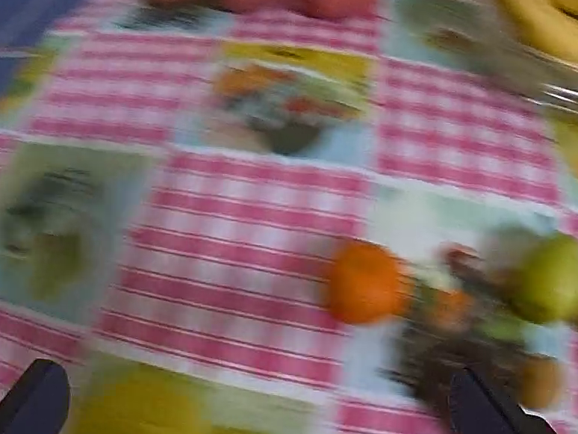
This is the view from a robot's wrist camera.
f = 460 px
<question>Counting pixel columns from the left edge, does the small green fruit at (552,277) sit in a higher-numbered column than the orange at (365,284)?</question>
<answer>yes</answer>
<question>Suppose the frame gets spun around a half turn. Would the small green fruit at (552,277) then be to the left or right of the orange at (365,284)?</question>
<answer>left</answer>
